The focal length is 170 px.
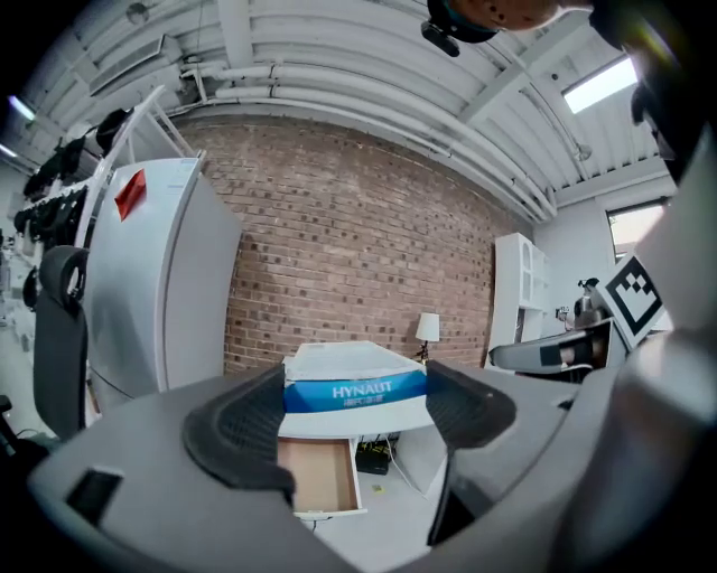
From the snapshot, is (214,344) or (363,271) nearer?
(214,344)

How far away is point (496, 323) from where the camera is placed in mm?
1262

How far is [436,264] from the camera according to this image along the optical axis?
123.8cm

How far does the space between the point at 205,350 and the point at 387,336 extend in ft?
3.420

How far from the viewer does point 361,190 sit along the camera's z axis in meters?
1.095

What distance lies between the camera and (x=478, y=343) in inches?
53.47

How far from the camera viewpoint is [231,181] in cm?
86.1

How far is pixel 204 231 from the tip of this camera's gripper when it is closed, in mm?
750

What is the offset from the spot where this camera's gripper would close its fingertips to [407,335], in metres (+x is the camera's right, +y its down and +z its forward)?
(0.350, 0.317, 1.041)

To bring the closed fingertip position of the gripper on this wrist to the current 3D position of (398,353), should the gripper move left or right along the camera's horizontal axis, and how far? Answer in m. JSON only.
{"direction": "right", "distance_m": 0.283}

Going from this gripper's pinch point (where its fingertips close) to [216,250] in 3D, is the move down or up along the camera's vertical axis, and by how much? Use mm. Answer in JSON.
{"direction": "up", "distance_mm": 203}

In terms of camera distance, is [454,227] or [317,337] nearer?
[317,337]

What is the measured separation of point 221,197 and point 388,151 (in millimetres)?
1296

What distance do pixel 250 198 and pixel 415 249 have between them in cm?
117.7

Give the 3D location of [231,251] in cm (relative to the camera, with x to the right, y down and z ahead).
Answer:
(-66.4, -17.2, 76.2)

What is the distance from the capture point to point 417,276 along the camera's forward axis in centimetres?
118.6

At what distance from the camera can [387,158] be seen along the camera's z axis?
3.815 ft

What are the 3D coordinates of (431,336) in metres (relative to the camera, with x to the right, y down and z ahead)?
(0.480, 0.340, 1.004)

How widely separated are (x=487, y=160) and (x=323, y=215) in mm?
1604

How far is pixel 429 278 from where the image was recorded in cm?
121.5

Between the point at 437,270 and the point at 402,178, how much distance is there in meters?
0.782

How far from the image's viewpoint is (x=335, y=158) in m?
1.051

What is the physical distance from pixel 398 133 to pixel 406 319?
1453mm

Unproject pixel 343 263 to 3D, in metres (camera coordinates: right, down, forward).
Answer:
(-0.087, -0.127, 1.047)

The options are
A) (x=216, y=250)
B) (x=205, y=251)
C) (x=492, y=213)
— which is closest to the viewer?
(x=205, y=251)

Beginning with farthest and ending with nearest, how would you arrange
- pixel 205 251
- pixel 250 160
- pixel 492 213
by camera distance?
pixel 492 213
pixel 250 160
pixel 205 251

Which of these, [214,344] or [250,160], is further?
[250,160]
